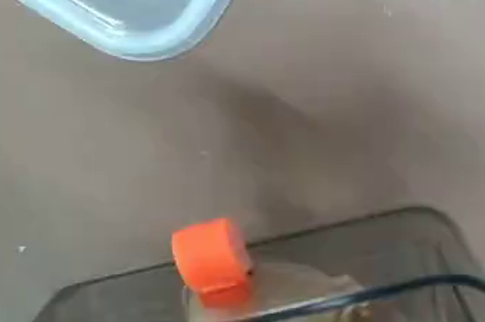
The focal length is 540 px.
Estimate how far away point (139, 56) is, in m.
0.186
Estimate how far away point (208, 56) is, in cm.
18.7
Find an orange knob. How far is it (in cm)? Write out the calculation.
Location: (209, 254)
Edges: (199, 223), (228, 305)
Size in pixels = sqrt((228 - 199)^2 + (305 - 223)^2) = 87 px
Actual size: about 2.2 cm
Distance from the camera = focal length * actual size / size in pixels = 540 * 2.2 / 87 = 13.7 cm
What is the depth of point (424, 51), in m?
0.185
